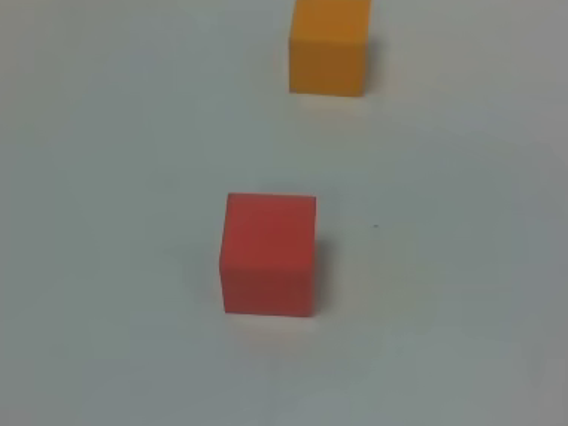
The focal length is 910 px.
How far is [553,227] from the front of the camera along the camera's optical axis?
1.477ft

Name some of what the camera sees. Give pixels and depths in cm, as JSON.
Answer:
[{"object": "orange cube", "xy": [330, 40], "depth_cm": 47.3}, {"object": "red cube", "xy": [269, 253], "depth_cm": 38.7}]

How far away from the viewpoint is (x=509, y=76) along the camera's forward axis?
1.701 ft

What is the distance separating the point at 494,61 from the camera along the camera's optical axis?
527 mm

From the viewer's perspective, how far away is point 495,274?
1.414ft

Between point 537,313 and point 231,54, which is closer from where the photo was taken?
point 537,313

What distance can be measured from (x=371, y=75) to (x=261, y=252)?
17.1cm

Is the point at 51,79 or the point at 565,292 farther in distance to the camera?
the point at 51,79

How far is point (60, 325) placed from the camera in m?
0.406

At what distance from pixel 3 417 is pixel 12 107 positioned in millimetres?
189

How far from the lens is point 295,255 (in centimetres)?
38.7

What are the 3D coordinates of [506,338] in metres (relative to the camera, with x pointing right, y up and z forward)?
(0.098, -0.056, 0.408)

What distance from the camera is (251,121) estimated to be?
49.2 cm

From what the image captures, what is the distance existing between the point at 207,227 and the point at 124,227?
41 mm

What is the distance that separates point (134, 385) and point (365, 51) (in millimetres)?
210

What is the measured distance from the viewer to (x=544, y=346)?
0.407 m

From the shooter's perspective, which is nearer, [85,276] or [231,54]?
[85,276]

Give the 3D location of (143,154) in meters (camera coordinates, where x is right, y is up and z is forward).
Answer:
(-0.074, 0.031, 0.475)
